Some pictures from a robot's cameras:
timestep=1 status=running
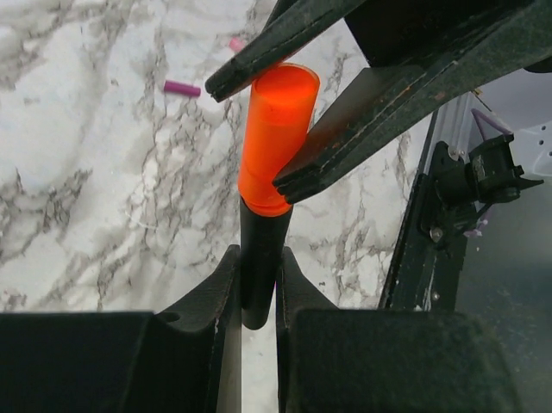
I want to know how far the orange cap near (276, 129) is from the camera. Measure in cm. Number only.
8.4
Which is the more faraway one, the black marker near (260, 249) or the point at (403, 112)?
black marker near (260, 249)
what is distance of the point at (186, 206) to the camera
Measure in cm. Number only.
36.1
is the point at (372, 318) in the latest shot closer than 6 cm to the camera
Yes.
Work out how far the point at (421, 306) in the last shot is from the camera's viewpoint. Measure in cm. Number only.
49.4
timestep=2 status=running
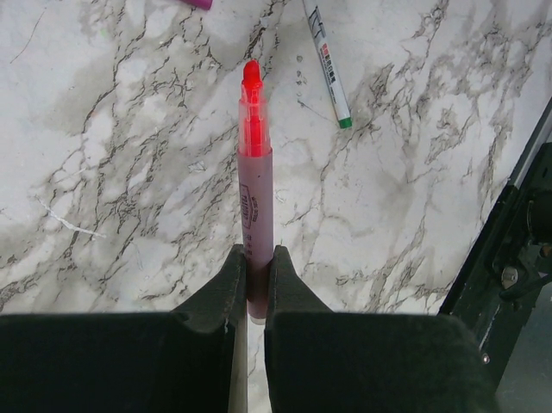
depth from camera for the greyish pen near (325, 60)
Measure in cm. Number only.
27.2
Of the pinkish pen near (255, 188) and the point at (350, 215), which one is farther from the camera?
point at (350, 215)
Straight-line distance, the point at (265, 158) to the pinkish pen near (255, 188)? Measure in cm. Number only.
1.0
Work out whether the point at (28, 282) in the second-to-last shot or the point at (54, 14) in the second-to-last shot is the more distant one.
point at (54, 14) in the second-to-last shot
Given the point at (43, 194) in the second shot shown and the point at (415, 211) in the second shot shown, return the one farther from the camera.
point at (415, 211) in the second shot shown
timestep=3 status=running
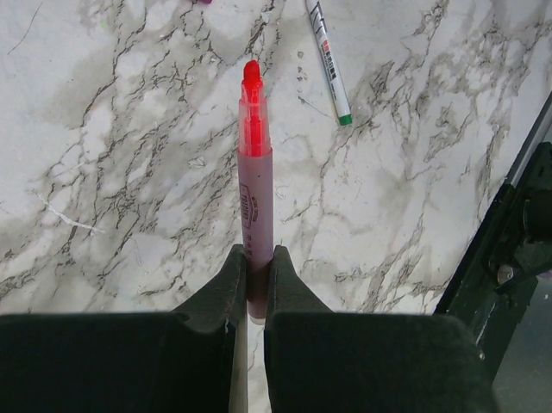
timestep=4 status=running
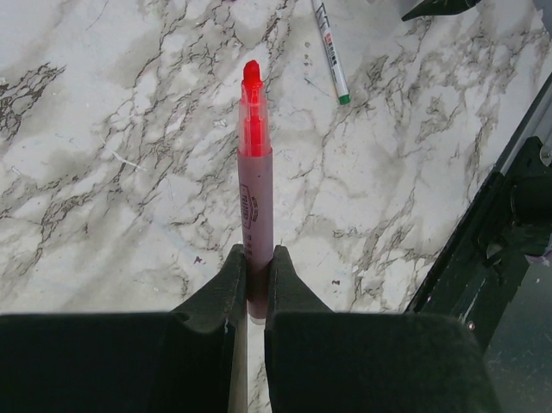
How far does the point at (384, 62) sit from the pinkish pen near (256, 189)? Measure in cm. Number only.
32.5
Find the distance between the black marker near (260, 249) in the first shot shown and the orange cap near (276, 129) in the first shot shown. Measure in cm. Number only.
4.8
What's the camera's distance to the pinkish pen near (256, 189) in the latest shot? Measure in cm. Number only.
10.7
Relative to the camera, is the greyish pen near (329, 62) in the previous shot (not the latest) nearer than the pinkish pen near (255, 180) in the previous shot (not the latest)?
No.
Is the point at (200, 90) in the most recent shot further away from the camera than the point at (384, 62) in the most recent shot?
No.
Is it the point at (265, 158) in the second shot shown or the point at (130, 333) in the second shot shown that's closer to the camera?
point at (130, 333) in the second shot shown
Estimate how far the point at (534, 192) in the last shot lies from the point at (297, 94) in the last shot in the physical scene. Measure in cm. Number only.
32.9
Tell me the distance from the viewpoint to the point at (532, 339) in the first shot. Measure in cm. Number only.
60.3
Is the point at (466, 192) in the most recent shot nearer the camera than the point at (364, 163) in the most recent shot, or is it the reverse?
point at (364, 163) in the most recent shot
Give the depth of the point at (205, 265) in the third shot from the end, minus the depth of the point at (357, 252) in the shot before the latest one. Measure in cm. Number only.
-6.2
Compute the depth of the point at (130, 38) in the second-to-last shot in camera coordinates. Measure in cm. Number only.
20.8
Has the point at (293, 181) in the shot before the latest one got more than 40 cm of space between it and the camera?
No.
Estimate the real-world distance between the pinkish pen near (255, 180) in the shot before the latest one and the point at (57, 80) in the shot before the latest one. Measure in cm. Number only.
16.1
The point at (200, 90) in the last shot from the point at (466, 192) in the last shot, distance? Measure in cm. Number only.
33.8
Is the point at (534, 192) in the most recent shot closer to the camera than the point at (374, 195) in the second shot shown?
No.
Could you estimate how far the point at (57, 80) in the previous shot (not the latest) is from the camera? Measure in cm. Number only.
19.1
